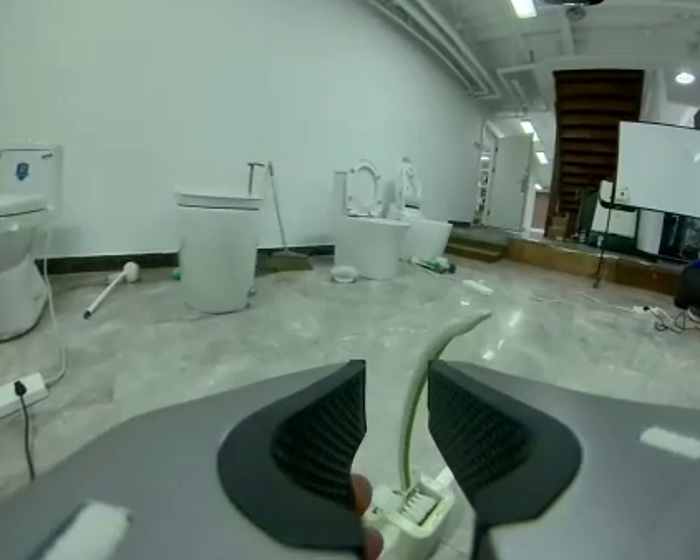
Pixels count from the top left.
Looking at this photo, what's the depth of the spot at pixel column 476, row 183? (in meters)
Close to 3.464 meters.
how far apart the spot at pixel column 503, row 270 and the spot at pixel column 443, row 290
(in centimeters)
Roughly 95.9 centimeters in a straight line.
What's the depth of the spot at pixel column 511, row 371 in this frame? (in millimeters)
It's roughly 687 millimeters from the lens.
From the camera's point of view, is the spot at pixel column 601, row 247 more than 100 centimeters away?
Yes
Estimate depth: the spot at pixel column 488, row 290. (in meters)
1.393 meters from the camera.
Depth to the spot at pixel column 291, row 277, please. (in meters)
Around 1.521 meters.
